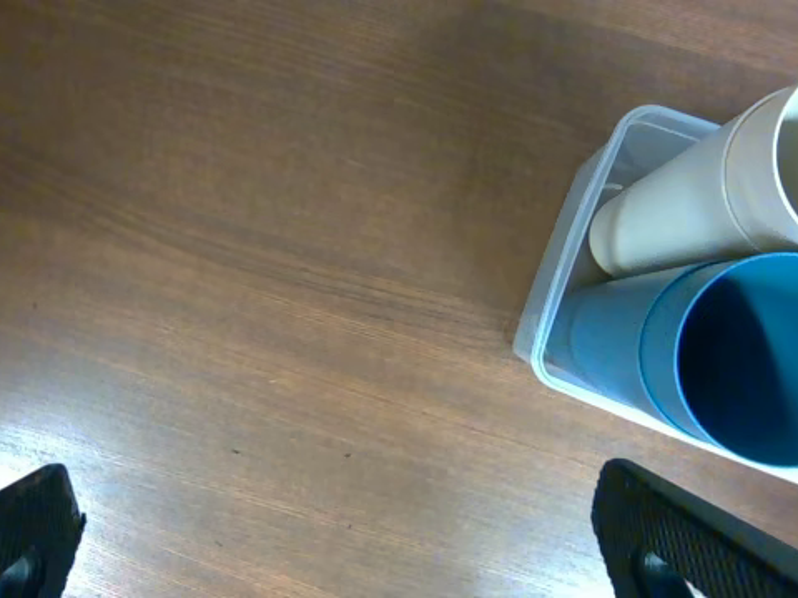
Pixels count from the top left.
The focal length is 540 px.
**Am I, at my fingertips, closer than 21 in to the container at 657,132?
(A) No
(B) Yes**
B

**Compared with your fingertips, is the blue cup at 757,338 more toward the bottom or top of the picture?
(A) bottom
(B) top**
B

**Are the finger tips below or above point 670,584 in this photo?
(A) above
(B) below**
A

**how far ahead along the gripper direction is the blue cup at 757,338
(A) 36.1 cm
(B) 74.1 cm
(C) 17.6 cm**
C

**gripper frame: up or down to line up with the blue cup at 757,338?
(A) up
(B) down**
B

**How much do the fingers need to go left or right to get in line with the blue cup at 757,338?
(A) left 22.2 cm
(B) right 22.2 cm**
B

